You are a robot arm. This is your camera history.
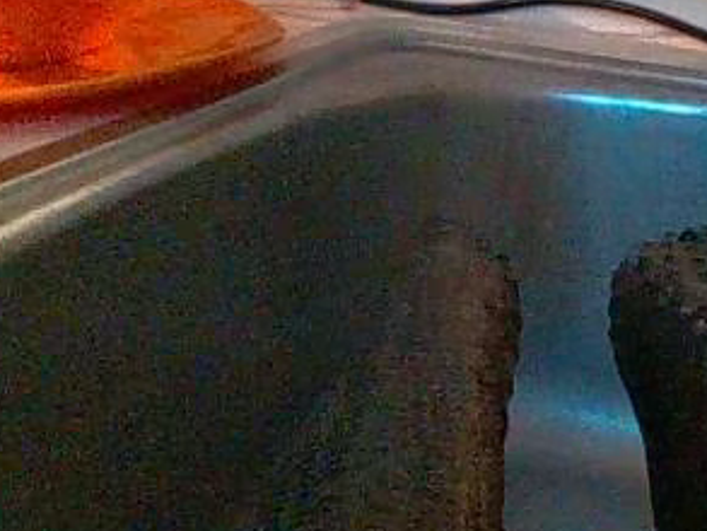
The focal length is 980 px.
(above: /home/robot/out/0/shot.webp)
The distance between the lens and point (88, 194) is 29.5 centimeters.
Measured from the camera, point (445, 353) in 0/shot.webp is 7.6 centimeters away.
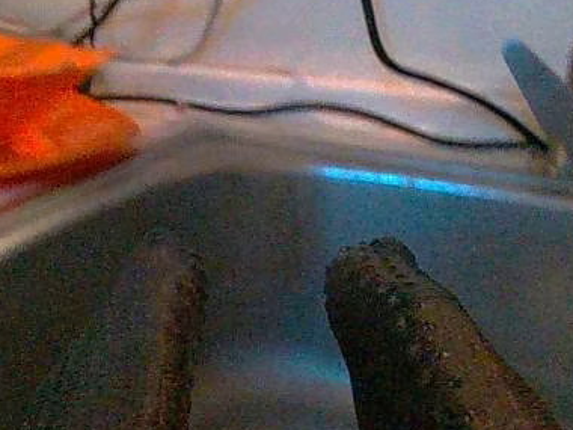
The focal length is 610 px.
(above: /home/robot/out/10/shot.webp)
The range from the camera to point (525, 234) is 37.9 centimeters.
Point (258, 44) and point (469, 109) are 17.5 centimeters apart.
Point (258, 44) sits 49.9 centimeters from the camera.
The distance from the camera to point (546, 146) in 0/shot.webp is 40.5 centimeters.
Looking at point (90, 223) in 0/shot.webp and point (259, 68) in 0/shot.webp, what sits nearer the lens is point (90, 223) in 0/shot.webp.
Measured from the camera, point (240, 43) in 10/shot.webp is 50.4 centimeters away.
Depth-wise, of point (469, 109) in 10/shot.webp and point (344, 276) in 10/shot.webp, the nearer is point (344, 276) in 10/shot.webp.
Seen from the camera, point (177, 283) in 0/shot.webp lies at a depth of 32.3 centimeters.
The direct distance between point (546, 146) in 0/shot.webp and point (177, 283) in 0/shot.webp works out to 16.9 centimeters.
